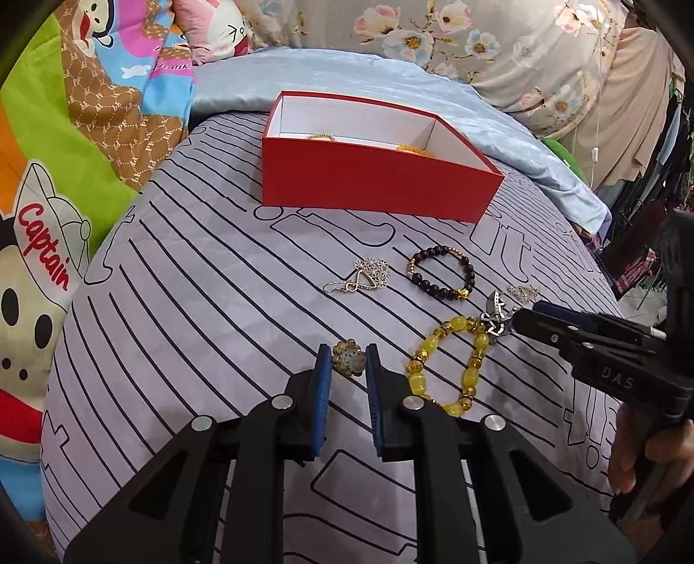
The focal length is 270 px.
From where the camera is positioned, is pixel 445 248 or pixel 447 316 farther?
pixel 445 248

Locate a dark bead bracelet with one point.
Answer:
(440, 277)

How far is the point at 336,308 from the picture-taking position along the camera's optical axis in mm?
172

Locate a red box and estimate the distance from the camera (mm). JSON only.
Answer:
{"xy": [373, 182], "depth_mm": 214}

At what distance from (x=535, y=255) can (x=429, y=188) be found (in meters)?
0.17

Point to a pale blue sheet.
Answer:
[391,81]

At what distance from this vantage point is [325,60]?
71.2 cm

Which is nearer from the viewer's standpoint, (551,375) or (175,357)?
(175,357)

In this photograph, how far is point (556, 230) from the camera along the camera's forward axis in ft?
1.06

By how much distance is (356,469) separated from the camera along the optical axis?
11.4cm

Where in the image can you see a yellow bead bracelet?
[451,364]

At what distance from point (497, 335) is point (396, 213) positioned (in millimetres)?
143

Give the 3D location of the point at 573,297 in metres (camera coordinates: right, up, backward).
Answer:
(0.272, -0.019, -0.234)

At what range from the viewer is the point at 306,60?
2.167ft

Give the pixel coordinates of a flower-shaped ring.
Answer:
(349, 363)

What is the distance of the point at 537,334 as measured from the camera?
0.472 feet

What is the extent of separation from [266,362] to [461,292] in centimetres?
15.1

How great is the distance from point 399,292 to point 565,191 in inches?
24.55

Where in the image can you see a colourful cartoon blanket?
[65,152]

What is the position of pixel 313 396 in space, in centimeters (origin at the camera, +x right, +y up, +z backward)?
(-1.1, -3.8, -8.2)

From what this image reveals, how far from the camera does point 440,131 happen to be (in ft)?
1.05

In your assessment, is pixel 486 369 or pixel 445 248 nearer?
pixel 486 369

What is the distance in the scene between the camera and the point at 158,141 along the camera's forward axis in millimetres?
281
